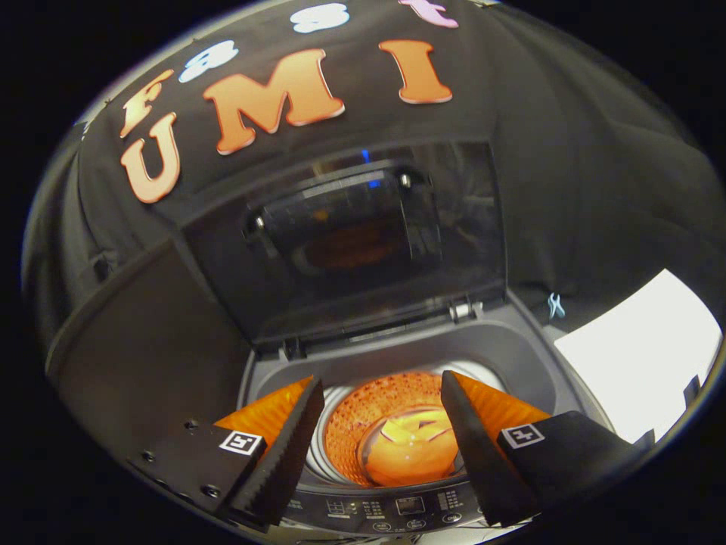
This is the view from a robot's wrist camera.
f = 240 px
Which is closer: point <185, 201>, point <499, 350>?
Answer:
Point <499, 350>, I think.
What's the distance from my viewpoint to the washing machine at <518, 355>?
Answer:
Estimated at 257 mm.
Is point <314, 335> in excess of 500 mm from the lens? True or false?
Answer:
false
